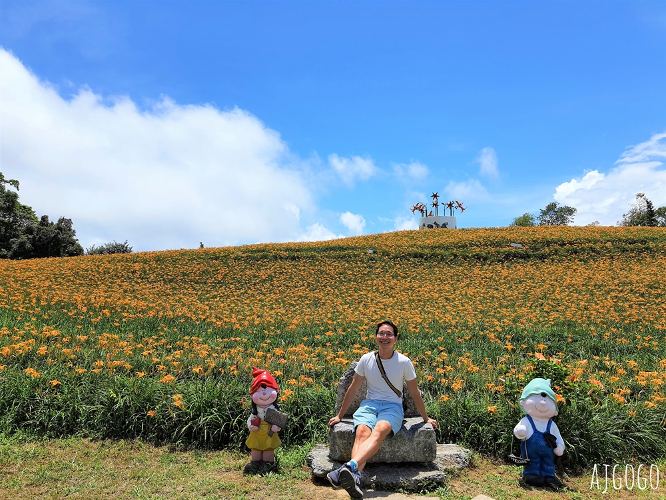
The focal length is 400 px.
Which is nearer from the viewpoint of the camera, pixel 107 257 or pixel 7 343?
pixel 7 343

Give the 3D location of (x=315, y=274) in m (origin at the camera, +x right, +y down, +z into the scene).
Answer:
(-0.77, 1.06, 17.64)

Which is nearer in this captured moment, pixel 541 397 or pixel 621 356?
pixel 541 397

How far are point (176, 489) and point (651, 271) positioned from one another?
1813 centimetres

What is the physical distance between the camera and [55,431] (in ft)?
15.8

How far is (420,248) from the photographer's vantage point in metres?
22.0

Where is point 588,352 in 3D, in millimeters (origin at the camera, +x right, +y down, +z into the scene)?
(4752, 1902, 7527)

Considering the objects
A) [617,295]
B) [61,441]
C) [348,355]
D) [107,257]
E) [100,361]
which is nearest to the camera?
[61,441]

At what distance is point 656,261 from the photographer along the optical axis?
57.3 feet

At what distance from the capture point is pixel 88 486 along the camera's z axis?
373 centimetres

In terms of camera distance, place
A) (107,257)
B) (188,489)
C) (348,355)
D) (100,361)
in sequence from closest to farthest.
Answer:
(188,489) → (100,361) → (348,355) → (107,257)

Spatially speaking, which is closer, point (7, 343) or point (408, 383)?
point (408, 383)

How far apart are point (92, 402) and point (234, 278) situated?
11710 mm

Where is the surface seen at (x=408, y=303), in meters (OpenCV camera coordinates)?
(2.26, 1.58, 12.07)

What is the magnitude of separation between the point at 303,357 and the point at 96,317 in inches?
201

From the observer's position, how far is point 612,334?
8508 mm

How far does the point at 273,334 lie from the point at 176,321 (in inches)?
96.2

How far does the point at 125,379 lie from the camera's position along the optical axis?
526 cm

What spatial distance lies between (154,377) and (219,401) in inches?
55.0

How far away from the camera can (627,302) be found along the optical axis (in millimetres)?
11523

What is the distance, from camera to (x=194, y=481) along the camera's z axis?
12.6 feet

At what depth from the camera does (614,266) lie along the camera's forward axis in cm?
1703

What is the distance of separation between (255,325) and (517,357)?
5.37 m
